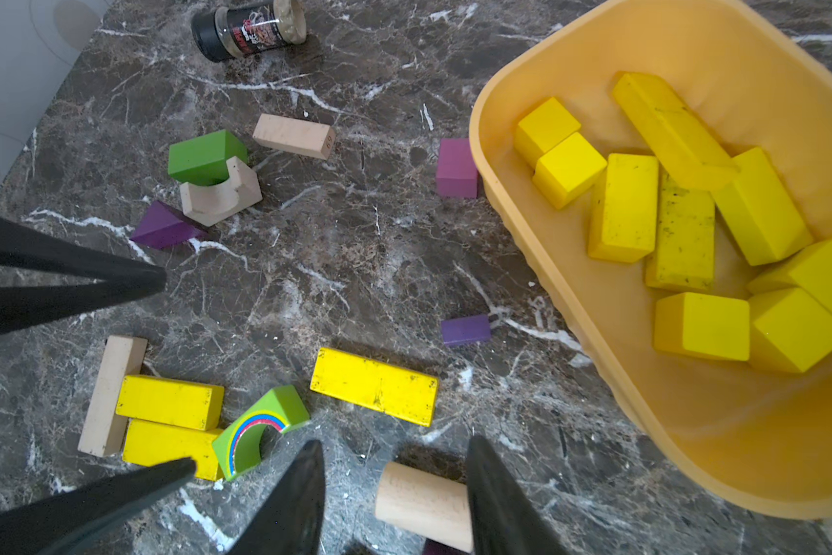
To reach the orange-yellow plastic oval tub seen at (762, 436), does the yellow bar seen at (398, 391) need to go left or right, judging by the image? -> right
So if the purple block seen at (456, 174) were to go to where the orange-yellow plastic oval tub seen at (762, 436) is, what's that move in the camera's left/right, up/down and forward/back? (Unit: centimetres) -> right by 15.2; down by 14.6; back by 6.0
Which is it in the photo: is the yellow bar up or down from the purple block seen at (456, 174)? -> down
